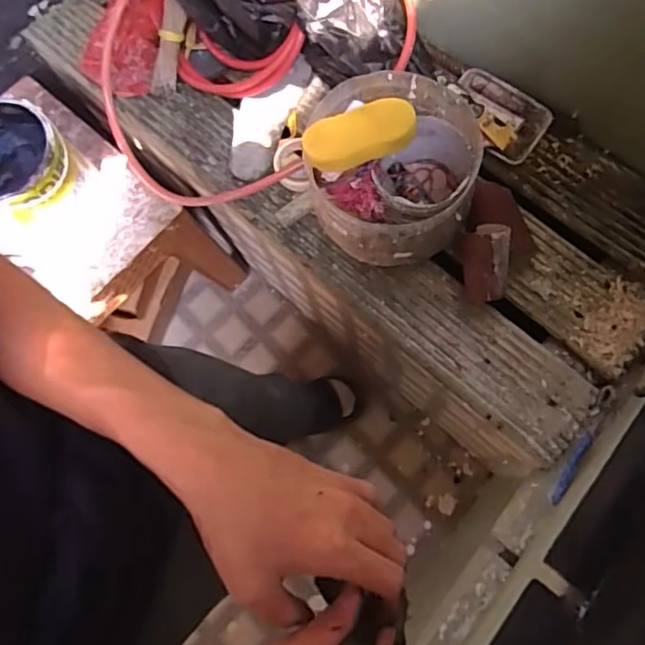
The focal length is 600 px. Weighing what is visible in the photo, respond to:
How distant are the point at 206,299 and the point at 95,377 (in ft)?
3.904

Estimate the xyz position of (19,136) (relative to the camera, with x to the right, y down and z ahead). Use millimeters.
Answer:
(-512, -326, 1032)

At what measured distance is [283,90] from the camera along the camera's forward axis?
0.993 meters

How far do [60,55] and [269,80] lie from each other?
1.384ft

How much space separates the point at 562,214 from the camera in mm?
946

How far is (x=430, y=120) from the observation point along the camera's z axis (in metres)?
0.840

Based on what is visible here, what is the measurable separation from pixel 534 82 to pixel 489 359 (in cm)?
47.4

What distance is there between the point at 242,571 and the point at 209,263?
1042mm

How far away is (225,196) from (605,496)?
710mm

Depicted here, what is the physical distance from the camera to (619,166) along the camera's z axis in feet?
3.072

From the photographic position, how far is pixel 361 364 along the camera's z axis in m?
1.456

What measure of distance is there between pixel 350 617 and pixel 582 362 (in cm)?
67.4

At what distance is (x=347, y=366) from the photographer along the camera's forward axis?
57.54 inches

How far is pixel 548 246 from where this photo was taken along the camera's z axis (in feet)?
3.108

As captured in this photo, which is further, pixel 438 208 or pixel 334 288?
pixel 334 288

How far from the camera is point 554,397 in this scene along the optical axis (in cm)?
89.7

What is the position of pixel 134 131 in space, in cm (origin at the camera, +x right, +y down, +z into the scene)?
(-34.2, -36.0, 109.2)

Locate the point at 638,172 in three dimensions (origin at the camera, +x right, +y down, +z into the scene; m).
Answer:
(0.527, -0.253, 0.927)

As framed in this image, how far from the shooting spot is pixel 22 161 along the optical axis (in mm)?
1023
